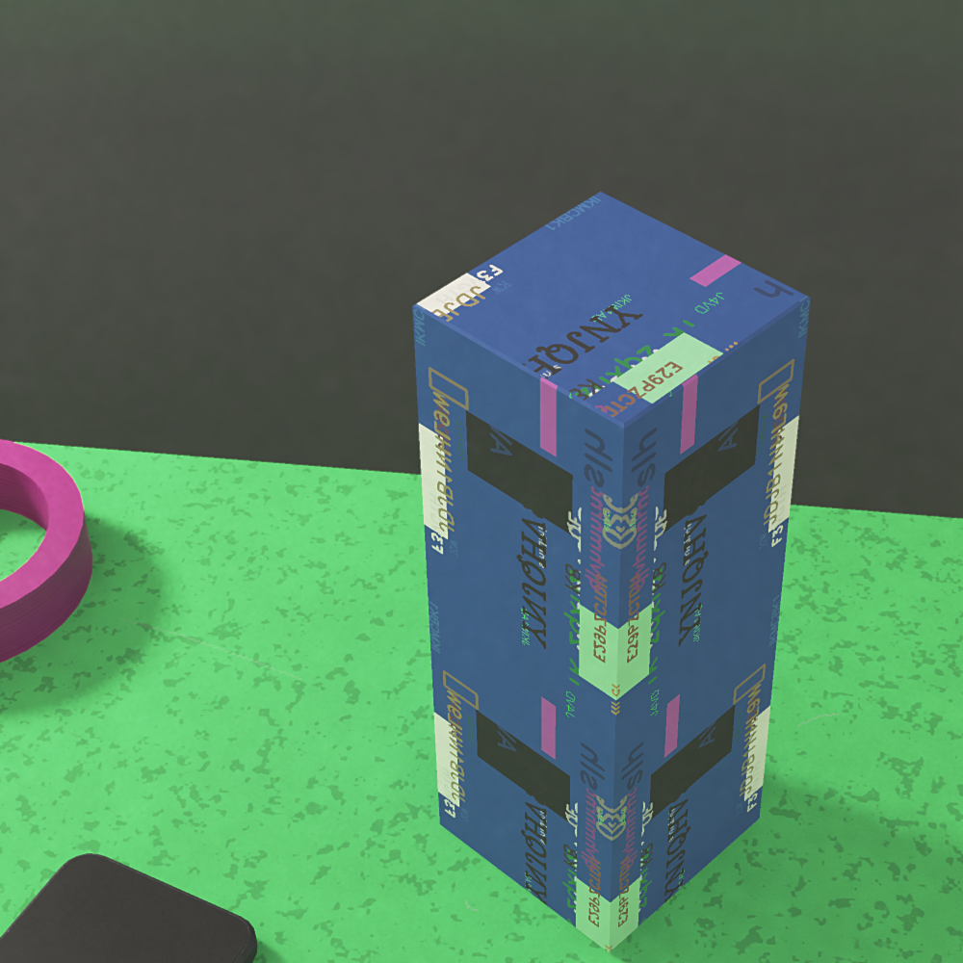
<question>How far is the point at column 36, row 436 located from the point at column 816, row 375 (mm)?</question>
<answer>About 408 mm, straight-line.</answer>
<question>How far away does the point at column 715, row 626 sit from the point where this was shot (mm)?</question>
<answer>The camera is 594 mm from the point at column 715, row 626.</answer>
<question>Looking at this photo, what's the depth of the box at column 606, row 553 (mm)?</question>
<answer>540 mm, roughly.</answer>
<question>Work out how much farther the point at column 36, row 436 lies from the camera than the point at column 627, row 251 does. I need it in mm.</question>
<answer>Depth difference is 563 mm.</answer>
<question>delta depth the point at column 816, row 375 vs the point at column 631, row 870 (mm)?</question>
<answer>Approximately 396 mm.</answer>
